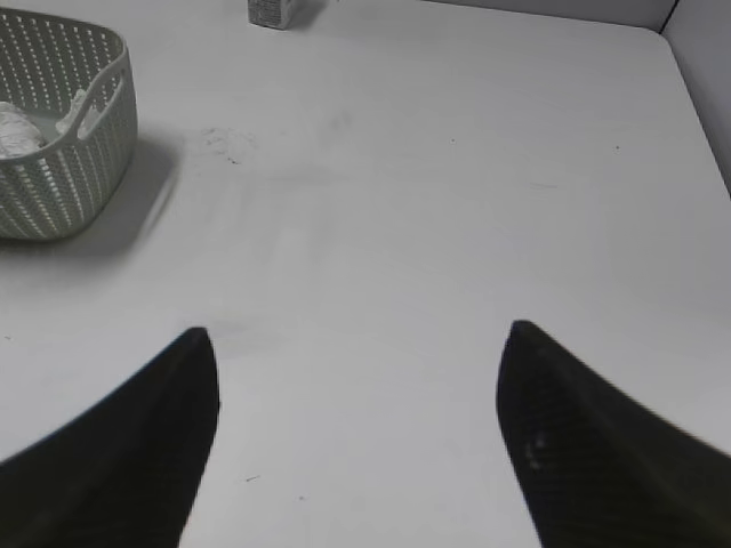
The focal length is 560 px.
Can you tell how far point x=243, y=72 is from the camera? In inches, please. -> 20.6
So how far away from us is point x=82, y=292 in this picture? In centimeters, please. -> 36.2
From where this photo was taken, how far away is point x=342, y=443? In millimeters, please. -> 314
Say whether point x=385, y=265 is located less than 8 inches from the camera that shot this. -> no
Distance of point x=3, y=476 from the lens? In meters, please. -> 0.068
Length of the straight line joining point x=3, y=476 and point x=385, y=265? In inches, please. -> 13.0
